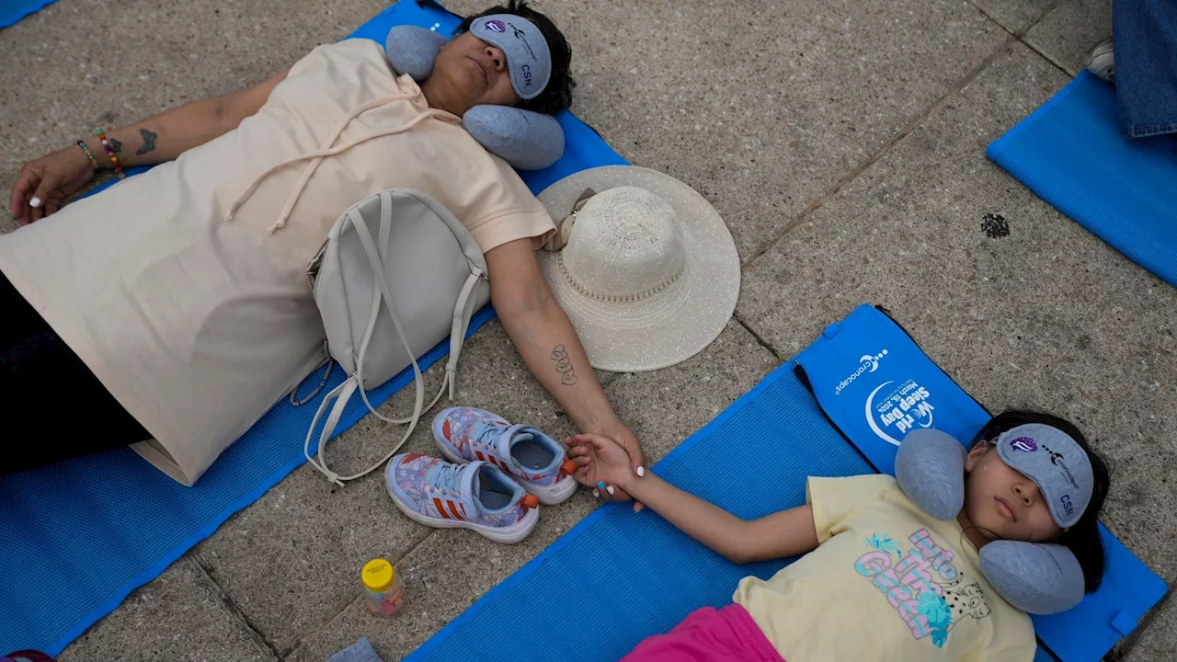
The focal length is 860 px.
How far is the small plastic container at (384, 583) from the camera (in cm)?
220.5
